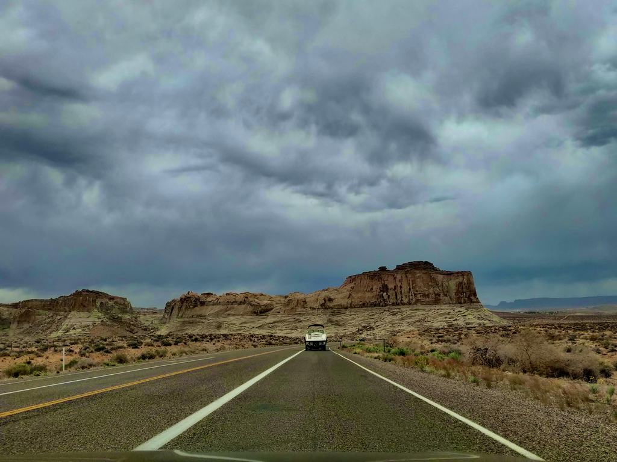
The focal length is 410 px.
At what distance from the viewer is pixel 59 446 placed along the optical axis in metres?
4.97

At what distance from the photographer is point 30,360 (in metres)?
24.3

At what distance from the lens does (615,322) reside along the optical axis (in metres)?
70.3

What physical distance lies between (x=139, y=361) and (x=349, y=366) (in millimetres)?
14401

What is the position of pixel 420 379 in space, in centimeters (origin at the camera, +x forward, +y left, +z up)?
(1329, -363, -481)

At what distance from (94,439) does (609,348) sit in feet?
99.2

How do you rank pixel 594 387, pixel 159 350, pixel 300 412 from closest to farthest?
pixel 300 412 < pixel 594 387 < pixel 159 350

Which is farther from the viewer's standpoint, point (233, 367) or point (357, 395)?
point (233, 367)

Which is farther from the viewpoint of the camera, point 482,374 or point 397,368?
point 397,368

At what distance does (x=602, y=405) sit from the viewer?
363 inches

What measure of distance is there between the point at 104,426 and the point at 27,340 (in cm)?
7702

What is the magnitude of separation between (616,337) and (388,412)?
3687 centimetres

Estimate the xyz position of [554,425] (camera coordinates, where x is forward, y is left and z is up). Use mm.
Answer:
(6719, -4007, -3171)

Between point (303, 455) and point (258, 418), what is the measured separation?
2.33 metres

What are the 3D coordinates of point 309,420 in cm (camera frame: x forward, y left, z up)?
(651, -1, -301)

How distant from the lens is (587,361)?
656 inches

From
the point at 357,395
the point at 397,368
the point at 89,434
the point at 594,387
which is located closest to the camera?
the point at 89,434

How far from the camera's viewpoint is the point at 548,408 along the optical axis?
27.9ft

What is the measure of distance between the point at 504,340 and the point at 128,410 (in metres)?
31.5

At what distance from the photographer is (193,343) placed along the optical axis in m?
44.8

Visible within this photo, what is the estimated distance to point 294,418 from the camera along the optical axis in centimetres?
669

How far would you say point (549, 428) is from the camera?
641cm

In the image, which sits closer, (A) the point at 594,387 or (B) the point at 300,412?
(B) the point at 300,412
